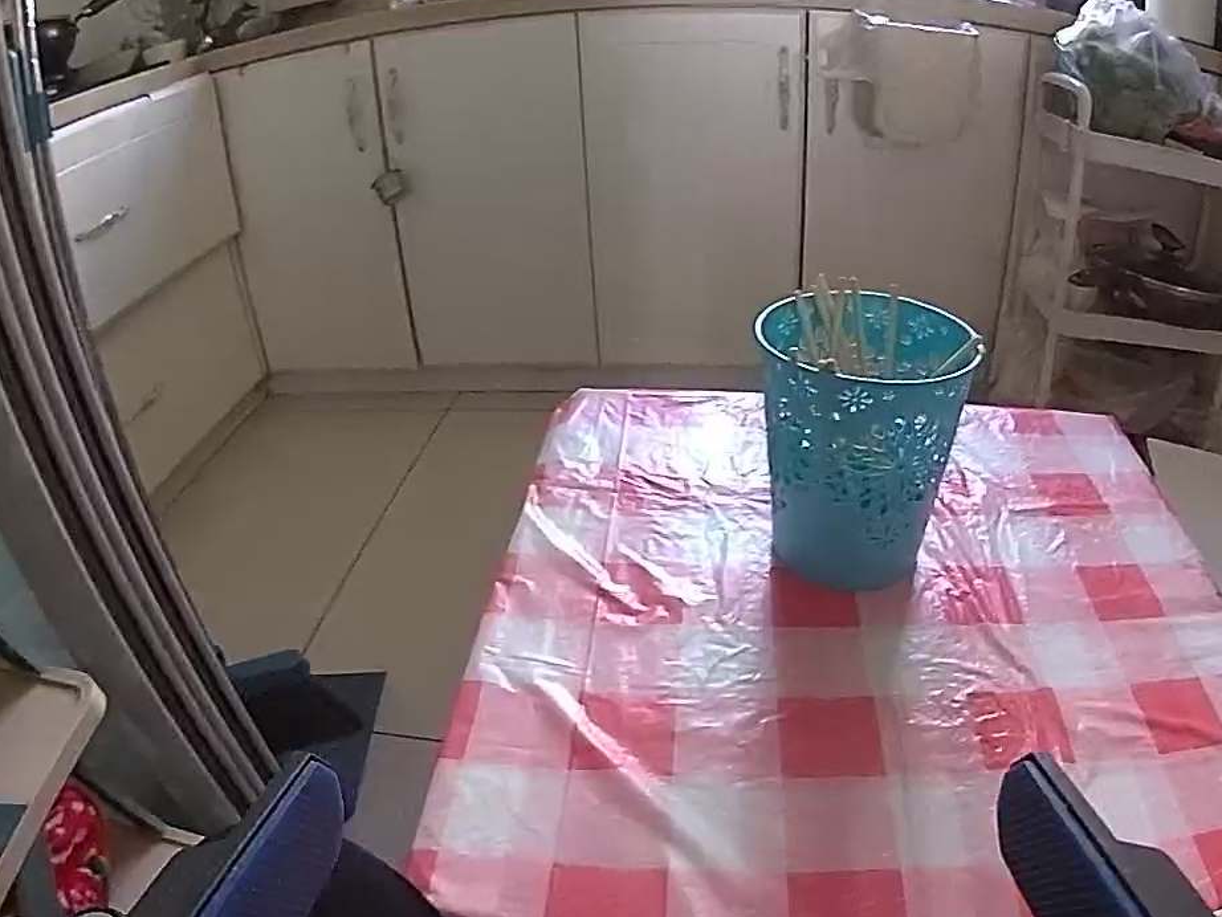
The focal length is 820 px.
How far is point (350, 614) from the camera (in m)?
1.230
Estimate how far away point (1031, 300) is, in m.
1.340
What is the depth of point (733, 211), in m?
1.443
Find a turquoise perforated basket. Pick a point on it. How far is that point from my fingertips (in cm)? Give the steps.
Where the fingertips would meet: at (663, 744), depth ≈ 13.1 cm
Turquoise perforated basket: at (860, 452), depth ≈ 49.1 cm
Ahead = object depth - fingertip depth = 49.1 - 13.1 = 36.0 cm
Right of the fingertips ≈ 12.0 cm
Down from the fingertips ≈ -8.3 cm
Straight-line distance = √(ahead² + right² + down²) = √(36.0² + 12.0² + (-8.3)²) = 38.8 cm
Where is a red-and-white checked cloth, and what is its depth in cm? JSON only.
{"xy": [844, 732], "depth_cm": 46.4}
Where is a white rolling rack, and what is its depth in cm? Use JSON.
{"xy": [1164, 331], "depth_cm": 120.3}
